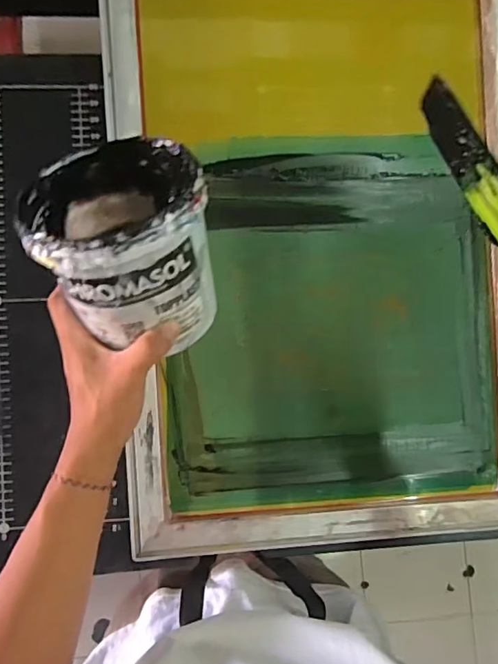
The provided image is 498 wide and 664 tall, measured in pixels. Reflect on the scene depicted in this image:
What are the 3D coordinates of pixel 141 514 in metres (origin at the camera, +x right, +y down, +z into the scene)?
(-0.113, 0.195, 0.519)

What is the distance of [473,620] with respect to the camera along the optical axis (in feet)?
4.16

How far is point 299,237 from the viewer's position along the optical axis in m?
0.63

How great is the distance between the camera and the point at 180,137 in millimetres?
657

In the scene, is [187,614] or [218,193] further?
[218,193]

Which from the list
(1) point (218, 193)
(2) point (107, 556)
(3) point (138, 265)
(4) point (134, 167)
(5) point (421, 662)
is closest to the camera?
(3) point (138, 265)

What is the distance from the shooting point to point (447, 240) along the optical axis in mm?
616

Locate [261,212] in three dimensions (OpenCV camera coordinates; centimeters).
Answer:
(1.4, -13.1, 62.3)

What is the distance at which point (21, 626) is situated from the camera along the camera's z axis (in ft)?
1.12

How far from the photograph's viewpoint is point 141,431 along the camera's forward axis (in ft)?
1.74

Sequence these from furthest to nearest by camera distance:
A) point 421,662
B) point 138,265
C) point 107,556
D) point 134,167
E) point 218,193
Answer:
point 421,662 → point 218,193 → point 107,556 → point 134,167 → point 138,265

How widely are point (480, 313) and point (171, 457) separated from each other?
0.39 m

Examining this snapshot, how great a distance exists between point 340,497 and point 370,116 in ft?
1.46

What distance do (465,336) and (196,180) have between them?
0.40m

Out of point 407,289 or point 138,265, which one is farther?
point 407,289

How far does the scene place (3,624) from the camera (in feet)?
1.10

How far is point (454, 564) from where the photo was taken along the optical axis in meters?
1.31

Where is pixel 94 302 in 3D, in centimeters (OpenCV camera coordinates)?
(-10.8, -1.7, 36.7)

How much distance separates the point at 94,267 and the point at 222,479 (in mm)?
316

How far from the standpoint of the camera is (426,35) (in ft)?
2.13

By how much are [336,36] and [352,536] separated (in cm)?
56.3

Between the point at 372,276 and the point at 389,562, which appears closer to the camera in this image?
the point at 372,276

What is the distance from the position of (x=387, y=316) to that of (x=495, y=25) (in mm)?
340
